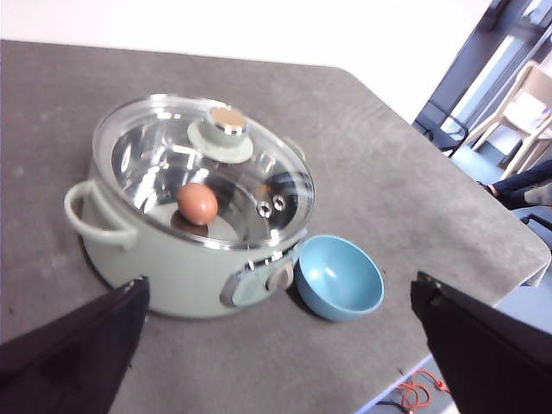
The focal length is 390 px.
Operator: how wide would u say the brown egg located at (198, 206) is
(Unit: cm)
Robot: 4.4
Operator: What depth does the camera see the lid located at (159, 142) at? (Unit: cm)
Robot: 45.1
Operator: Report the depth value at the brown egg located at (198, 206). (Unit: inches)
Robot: 17.7
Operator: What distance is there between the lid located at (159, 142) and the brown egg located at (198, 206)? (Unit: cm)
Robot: 8.6
